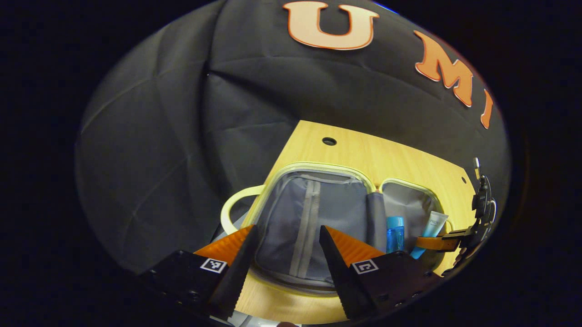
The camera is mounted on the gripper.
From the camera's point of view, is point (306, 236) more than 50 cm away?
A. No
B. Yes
A

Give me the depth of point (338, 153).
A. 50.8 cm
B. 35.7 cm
A

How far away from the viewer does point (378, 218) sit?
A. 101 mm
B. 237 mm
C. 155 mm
B

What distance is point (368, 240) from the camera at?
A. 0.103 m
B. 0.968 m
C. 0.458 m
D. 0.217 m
D

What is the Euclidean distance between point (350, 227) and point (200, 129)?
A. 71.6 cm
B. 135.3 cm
A

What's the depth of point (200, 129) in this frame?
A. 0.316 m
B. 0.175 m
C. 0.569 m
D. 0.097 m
C

